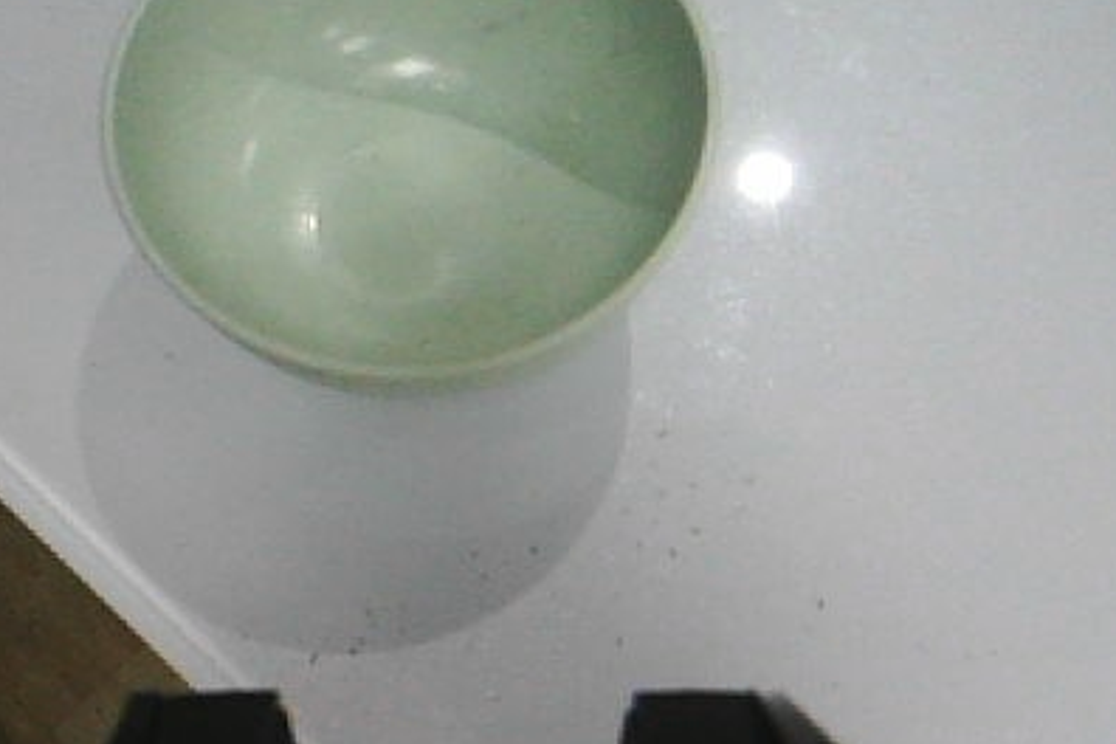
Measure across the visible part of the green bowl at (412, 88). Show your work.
Physical size: about 13.2 cm
Edges: (108, 119), (708, 119)
Size in pixels = 708 - 108 = 600 px
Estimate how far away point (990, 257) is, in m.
0.36
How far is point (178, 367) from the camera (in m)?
0.35
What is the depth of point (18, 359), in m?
0.36
